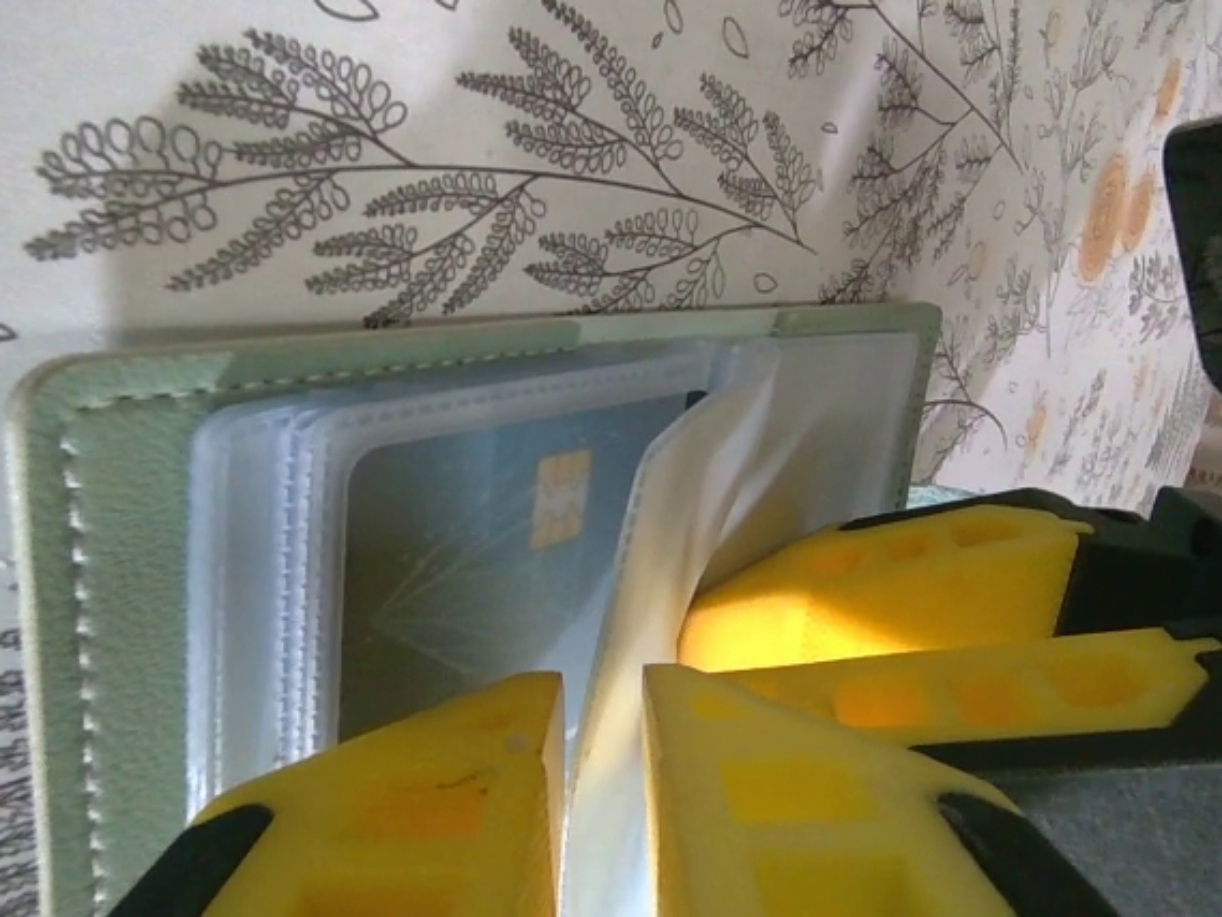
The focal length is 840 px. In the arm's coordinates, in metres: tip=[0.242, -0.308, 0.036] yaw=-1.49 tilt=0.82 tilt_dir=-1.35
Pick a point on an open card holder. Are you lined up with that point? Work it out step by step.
Open card holder: pixel (110, 531)
Where the gripper would land if lowered straight down: (519, 655)
Gap right in the image ≈ -0.040 m
Gap up in the image ≈ 0.031 m
Image right, in the arm's axes = (cos(yaw), sin(yaw)) = (cos(-1.49), sin(-1.49)) = (0.081, -0.997)
Image up, in the arm's axes = (-sin(yaw), cos(yaw)) = (0.997, 0.081)
Move = gap right * image right + gap up * image up = -0.040 * (0.081, -0.997) + 0.031 * (0.997, 0.081) = (0.028, 0.042) m
Target = tip + move = (0.242, -0.308) + (0.028, 0.042) = (0.270, -0.266) m
Distance to move = sqrt(0.028^2 + 0.042^2) = 0.050 m
Lined up (within 0.02 m)? 0.050 >= 0.02, so no
